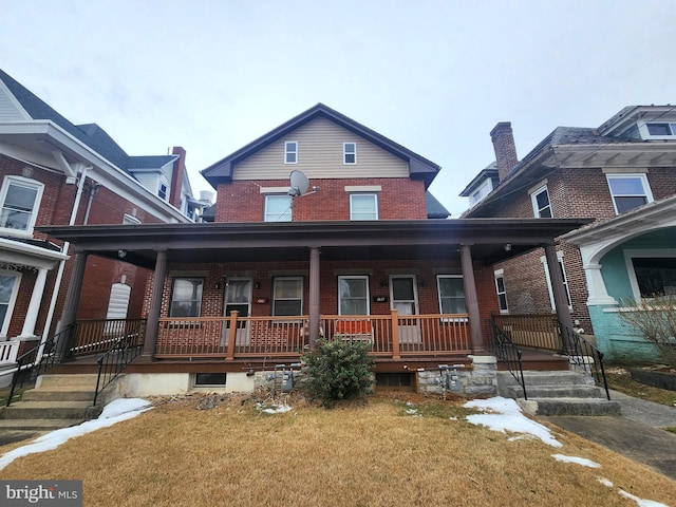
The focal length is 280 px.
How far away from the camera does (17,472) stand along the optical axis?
3.40 m

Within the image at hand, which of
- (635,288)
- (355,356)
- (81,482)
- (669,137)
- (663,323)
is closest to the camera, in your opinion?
(81,482)

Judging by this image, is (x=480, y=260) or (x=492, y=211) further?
(x=492, y=211)

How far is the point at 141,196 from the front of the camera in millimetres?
13734

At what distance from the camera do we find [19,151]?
9422 millimetres

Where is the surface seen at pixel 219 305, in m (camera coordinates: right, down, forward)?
(-3.90, 1.72, 9.17)

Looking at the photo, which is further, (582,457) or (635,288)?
(635,288)

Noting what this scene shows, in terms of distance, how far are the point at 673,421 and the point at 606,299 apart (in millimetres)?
5518

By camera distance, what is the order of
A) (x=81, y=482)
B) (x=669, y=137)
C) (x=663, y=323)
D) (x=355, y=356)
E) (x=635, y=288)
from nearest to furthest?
(x=81, y=482) → (x=355, y=356) → (x=663, y=323) → (x=635, y=288) → (x=669, y=137)

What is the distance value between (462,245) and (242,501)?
659 centimetres

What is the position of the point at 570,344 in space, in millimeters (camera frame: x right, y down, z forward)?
(5547, 2176, 6656)

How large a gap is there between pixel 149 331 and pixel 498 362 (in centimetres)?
828

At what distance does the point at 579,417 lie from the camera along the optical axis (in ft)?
16.7

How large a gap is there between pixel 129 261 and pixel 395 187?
31.3 feet

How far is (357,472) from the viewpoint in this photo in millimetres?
3307

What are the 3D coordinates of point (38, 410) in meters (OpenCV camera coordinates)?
(-5.72, 2.99, 5.34)

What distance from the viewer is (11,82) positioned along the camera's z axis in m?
10.8

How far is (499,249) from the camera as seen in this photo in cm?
848

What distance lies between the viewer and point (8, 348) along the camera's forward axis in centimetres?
813

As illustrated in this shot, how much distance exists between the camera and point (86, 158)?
1038cm

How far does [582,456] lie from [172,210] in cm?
1831

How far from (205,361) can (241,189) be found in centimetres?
641

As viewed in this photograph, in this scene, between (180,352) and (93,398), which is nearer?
(93,398)
